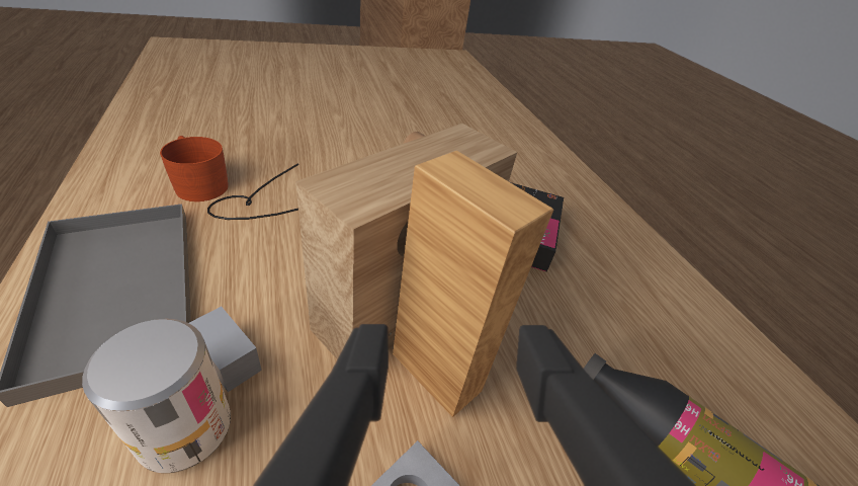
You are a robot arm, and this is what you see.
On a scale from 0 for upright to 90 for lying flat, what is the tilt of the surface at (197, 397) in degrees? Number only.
0
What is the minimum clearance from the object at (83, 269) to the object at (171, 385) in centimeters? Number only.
3.5
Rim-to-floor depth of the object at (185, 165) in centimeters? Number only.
5.5
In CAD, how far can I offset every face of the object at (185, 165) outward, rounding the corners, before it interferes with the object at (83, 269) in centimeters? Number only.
3.3
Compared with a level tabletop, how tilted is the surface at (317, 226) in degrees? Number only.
90
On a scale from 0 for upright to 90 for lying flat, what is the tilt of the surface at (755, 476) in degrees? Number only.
62
